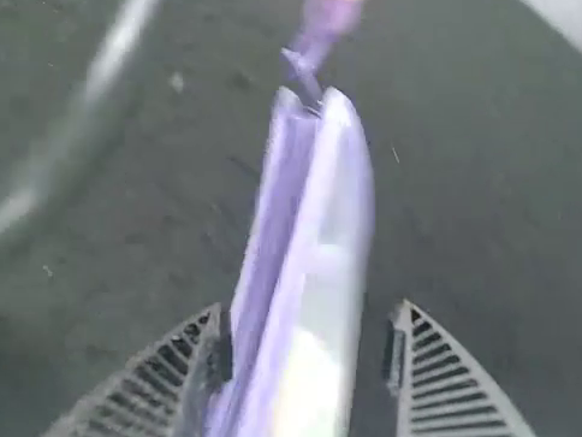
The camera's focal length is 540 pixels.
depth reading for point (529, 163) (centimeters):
36.6
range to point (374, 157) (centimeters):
34.2
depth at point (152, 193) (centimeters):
29.4
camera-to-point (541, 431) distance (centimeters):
27.2
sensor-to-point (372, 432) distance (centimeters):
25.2
